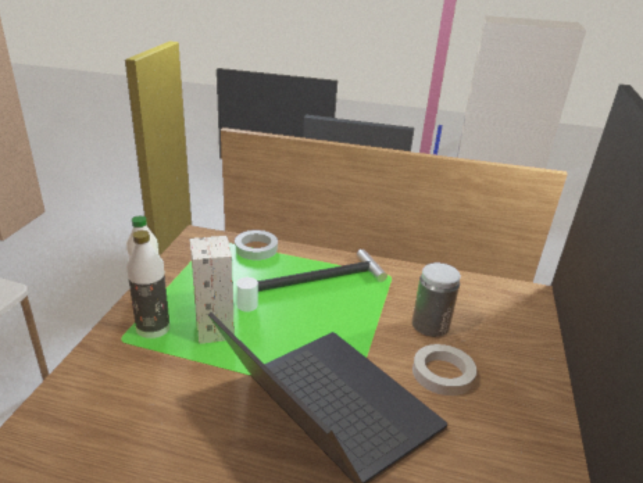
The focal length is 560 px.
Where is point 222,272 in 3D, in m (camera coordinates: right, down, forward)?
(-0.181, 0.057, 1.019)

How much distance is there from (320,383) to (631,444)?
47.9 cm

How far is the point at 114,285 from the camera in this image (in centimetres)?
266.7

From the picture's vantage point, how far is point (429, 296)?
1105 millimetres

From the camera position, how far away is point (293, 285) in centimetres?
127.8

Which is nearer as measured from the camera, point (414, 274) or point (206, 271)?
point (206, 271)

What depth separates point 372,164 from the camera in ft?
5.257

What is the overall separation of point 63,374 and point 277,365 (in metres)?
0.392

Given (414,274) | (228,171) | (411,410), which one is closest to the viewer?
(411,410)

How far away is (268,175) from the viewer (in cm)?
169.3

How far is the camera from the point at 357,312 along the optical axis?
1.208 m

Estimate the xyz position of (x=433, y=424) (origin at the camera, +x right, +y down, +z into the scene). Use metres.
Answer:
(0.188, 0.305, 0.933)

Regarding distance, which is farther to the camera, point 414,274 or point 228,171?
point 228,171

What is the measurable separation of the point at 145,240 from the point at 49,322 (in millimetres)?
1678

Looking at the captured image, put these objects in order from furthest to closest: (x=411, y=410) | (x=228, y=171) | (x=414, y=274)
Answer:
1. (x=228, y=171)
2. (x=414, y=274)
3. (x=411, y=410)

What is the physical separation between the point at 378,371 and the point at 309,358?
13.1 cm

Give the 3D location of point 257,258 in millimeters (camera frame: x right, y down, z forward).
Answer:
(-156, 42, 1367)

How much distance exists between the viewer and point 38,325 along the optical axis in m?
2.371

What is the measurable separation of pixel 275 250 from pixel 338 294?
0.737 feet

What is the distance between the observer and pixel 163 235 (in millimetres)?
2448

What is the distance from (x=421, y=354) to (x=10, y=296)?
1416 millimetres

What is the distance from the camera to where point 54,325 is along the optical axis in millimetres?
2379
